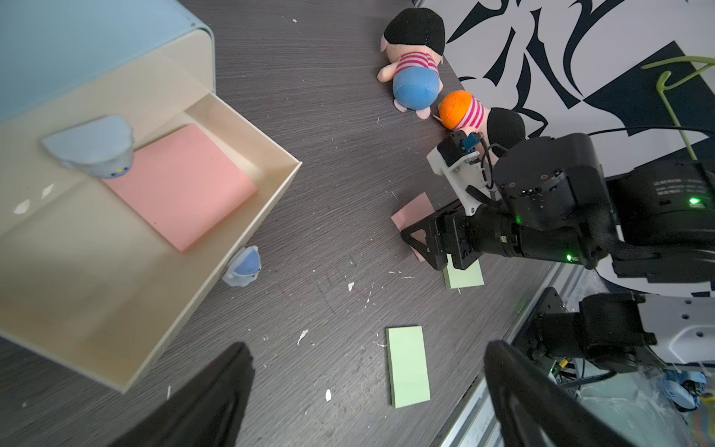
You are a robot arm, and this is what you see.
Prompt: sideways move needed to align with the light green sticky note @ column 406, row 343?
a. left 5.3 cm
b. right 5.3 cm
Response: b.

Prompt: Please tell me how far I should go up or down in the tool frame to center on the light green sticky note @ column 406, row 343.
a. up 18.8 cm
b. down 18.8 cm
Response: b.

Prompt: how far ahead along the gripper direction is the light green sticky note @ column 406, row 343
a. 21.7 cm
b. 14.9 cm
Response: b.

